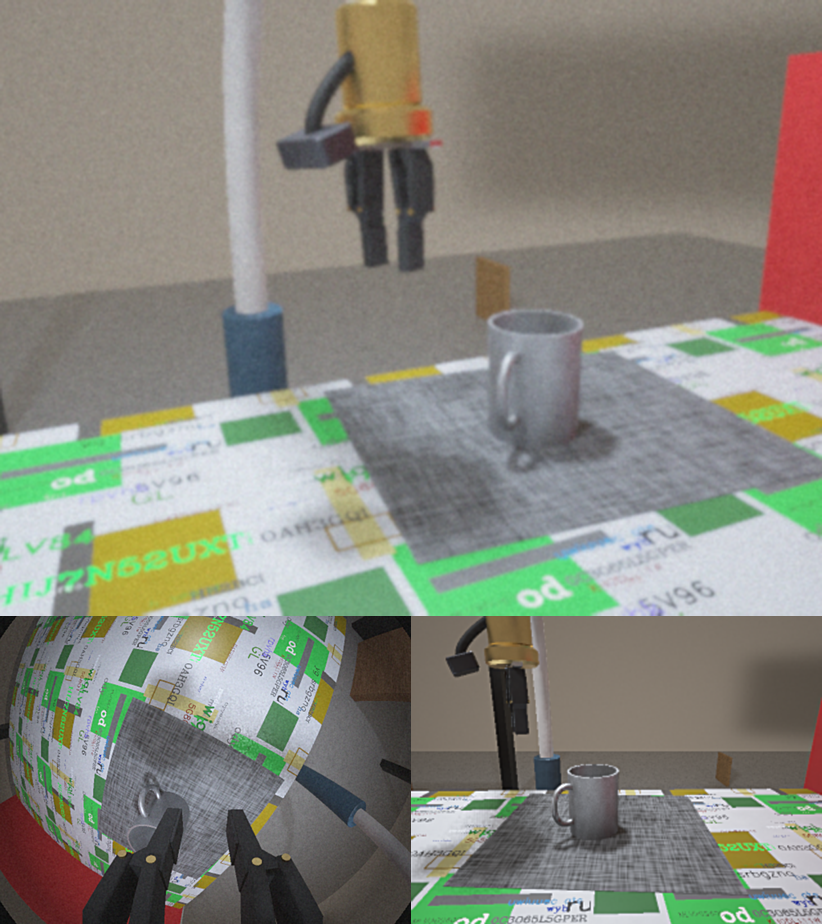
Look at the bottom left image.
the mug located at (154, 816) observed depth (inches) ... 8.2
viewer distance to the surface at (115, 709) (inches) ... 9.6
the surface at (281, 791) observed depth (inches) ... 10.9
distance camera to the surface at (346, 742) (inches) ... 37.3
